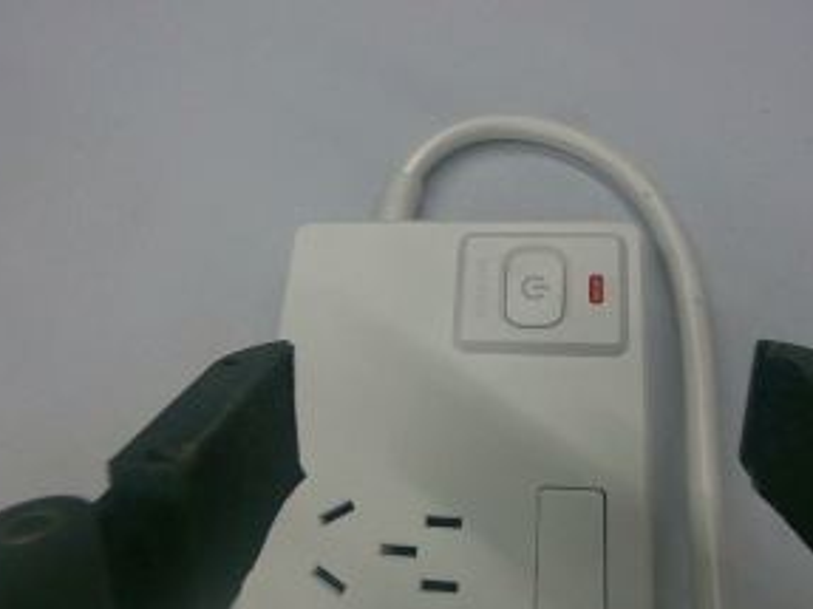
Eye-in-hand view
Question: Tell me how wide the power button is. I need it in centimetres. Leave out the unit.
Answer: 1.3

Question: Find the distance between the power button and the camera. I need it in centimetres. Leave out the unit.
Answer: 14.1

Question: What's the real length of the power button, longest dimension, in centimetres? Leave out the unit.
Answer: 1.9

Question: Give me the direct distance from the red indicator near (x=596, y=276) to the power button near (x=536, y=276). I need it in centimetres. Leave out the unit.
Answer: 1.3

